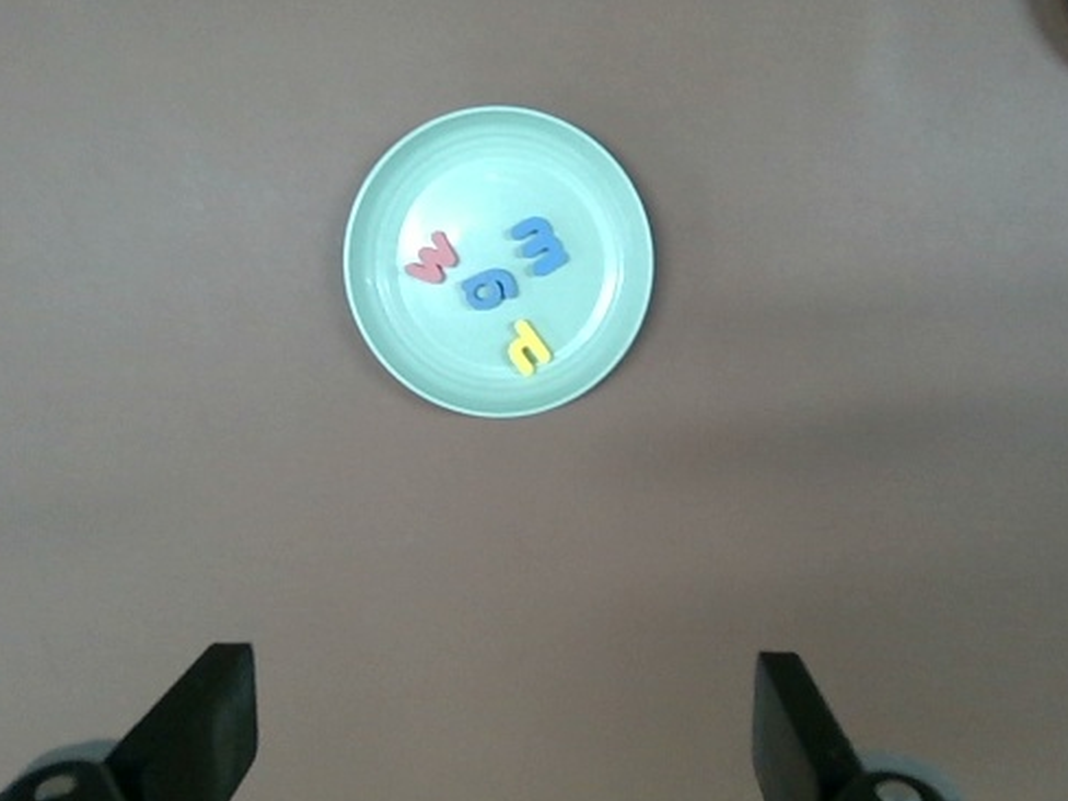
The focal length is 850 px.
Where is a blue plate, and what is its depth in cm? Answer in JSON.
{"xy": [497, 237], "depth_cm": 56.6}
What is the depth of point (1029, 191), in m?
0.58
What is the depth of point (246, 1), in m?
0.55
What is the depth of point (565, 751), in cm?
61.9
